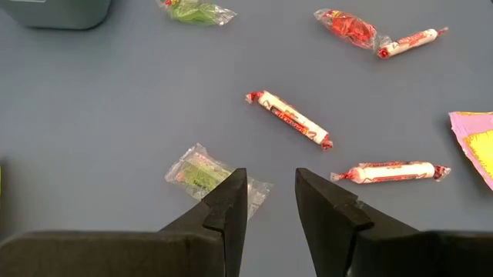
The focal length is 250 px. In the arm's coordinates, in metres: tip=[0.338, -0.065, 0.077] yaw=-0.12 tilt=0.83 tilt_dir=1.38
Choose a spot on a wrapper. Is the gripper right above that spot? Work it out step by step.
Wrapper: pixel (197, 172)
Spot straight below the gripper: (254, 217)
Gap right in the picture ~ -0.042 m
Gap up in the picture ~ 0.029 m
Picture right, in the arm's axes = (cos(yaw), sin(yaw)) = (cos(-0.12), sin(-0.12)) = (0.993, -0.120)
Picture up, in the arm's axes = (-sin(yaw), cos(yaw)) = (0.120, 0.993)
Move = gap right * picture right + gap up * picture up = -0.042 * (0.993, -0.120) + 0.029 * (0.120, 0.993) = (-0.038, 0.034) m
New position = tip + move = (0.338, -0.065) + (-0.038, 0.034) = (0.300, -0.031) m
Distance to move = sqrt((-0.038)**2 + 0.034**2) = 0.051 m
Lined up (within 0.02 m)? 0.051 >= 0.02, so no
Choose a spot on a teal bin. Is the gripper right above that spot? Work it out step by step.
Teal bin: pixel (75, 15)
Spot straight below the gripper: (254, 217)
Gap right in the picture ~ -0.163 m
Gap up in the picture ~ 0.171 m
Picture right, in the arm's axes = (cos(yaw), sin(yaw)) = (cos(-0.12), sin(-0.12)) = (0.993, -0.120)
Picture up, in the arm's axes = (-sin(yaw), cos(yaw)) = (0.120, 0.993)
Move = gap right * picture right + gap up * picture up = -0.163 * (0.993, -0.120) + 0.171 * (0.120, 0.993) = (-0.141, 0.189) m
New position = tip + move = (0.338, -0.065) + (-0.141, 0.189) = (0.197, 0.124) m
Distance to move = sqrt((-0.141)**2 + 0.189**2) = 0.236 m
Lined up (within 0.02 m)? 0.236 >= 0.02, so no
